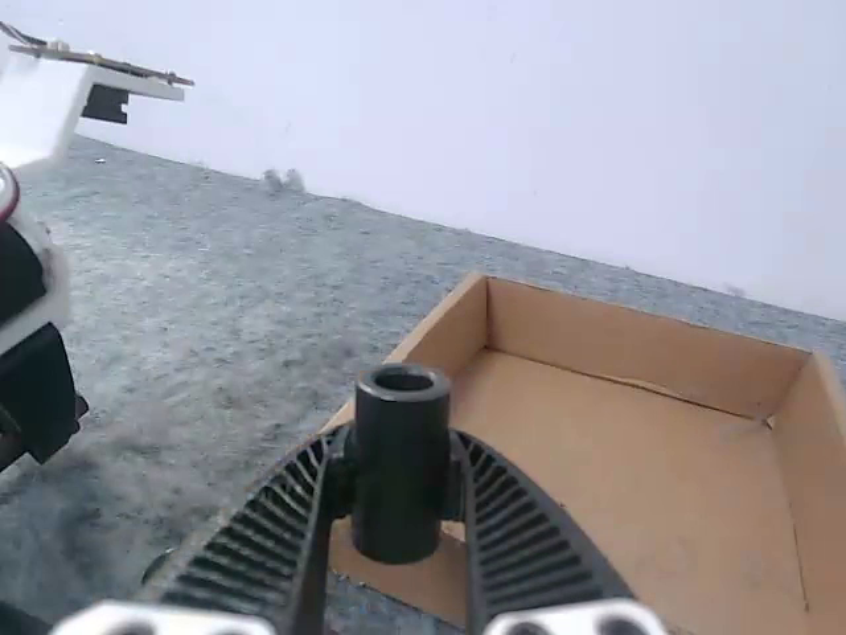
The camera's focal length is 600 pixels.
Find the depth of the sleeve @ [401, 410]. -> 11.1 cm.
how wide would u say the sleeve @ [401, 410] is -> 1.9 cm.
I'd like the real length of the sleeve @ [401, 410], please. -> 4.1 cm.
